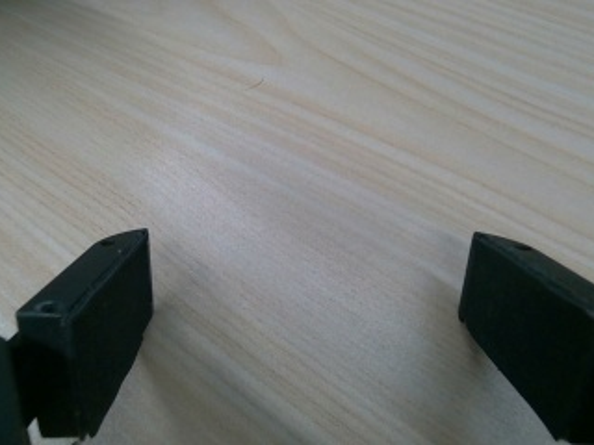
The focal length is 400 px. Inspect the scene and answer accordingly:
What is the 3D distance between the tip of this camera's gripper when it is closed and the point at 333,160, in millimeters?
34

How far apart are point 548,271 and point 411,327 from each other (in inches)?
1.58

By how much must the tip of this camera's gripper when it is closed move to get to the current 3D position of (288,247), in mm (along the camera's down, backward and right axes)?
(-2, 0, -3)

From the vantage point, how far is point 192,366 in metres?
0.096

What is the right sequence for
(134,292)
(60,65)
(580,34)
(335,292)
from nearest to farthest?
(134,292) → (335,292) → (60,65) → (580,34)

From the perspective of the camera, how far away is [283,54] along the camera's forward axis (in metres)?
0.151

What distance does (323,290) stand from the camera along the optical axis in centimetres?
10.8

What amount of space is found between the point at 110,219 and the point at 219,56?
75 millimetres

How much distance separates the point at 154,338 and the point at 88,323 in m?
0.042

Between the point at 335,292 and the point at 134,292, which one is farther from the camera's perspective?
the point at 335,292

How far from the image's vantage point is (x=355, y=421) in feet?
0.304

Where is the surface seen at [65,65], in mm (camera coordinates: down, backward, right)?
(-58, -142, -86)

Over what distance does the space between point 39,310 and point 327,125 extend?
104 mm

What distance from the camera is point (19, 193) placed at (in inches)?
4.56

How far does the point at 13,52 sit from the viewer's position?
0.473ft

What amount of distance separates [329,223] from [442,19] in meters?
0.107

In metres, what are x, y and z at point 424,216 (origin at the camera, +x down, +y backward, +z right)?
(-0.002, -0.121, 0.037)

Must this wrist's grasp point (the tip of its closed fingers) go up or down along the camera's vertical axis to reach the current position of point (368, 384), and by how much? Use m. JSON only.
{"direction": "down", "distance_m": 0.030}

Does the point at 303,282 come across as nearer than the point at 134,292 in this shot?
No

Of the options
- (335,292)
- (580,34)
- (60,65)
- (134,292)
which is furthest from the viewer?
(580,34)

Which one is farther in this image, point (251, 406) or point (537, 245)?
point (537, 245)

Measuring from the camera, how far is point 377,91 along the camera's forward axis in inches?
5.68

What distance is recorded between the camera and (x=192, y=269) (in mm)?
108

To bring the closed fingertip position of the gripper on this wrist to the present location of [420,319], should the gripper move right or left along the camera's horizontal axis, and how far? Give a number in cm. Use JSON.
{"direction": "right", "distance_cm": 3.1}

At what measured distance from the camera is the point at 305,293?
0.350ft

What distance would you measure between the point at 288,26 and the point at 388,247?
9.9cm

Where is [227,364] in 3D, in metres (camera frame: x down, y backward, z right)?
(0.035, -0.097, -0.017)
